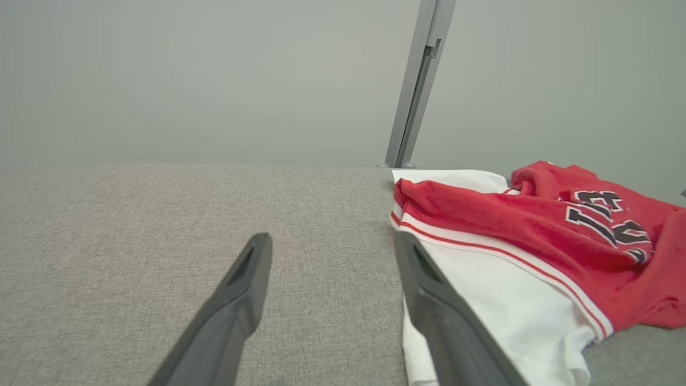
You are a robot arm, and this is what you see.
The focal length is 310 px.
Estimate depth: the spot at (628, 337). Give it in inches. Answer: Around 7.9 inches.
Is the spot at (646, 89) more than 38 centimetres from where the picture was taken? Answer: Yes.
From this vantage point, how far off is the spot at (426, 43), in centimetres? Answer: Around 59.5 centimetres.
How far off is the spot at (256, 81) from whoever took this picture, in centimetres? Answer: Around 57.6 centimetres.
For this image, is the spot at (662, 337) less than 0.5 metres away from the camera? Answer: Yes.
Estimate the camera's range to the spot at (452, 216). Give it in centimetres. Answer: Around 23.5 centimetres.
